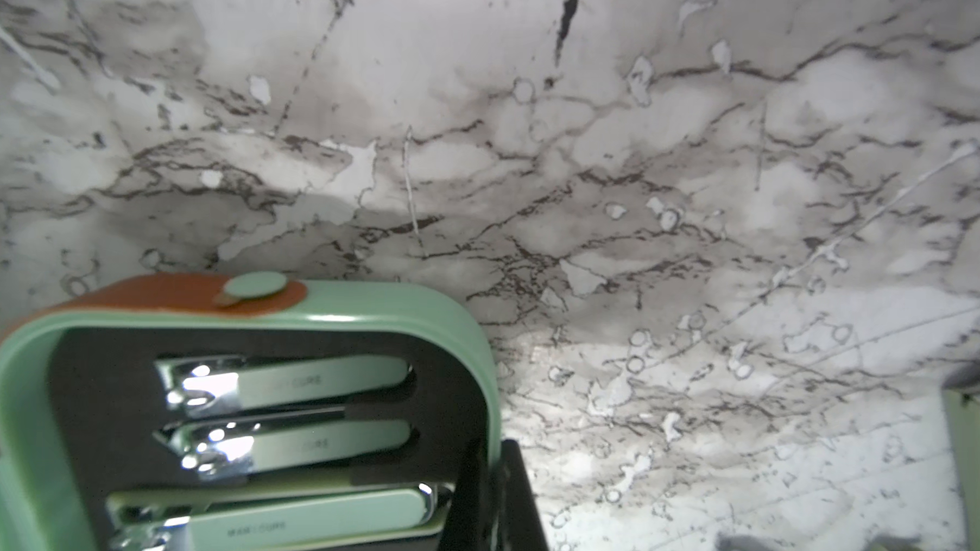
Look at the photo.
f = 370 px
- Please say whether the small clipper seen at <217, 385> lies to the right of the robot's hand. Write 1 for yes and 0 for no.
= 0
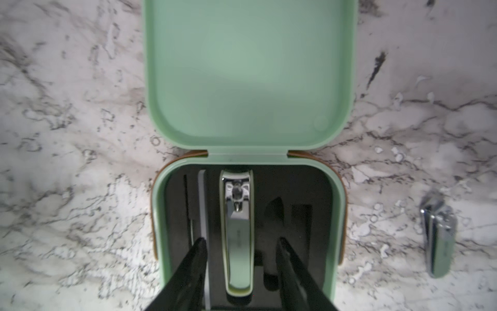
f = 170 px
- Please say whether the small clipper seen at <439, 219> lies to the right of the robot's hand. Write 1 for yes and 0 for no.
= 1
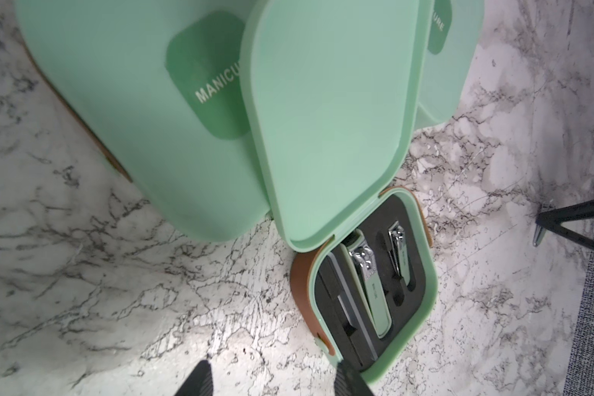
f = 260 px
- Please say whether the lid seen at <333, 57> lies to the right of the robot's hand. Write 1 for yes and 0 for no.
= 1
